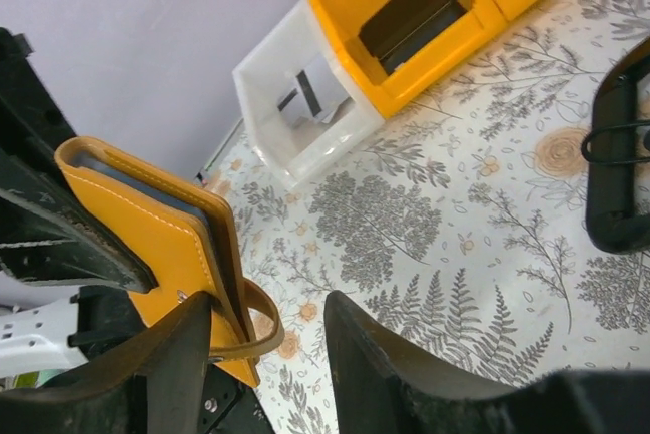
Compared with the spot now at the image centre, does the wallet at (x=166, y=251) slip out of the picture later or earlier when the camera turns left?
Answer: later
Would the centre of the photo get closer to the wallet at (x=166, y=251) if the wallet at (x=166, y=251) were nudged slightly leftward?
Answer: no
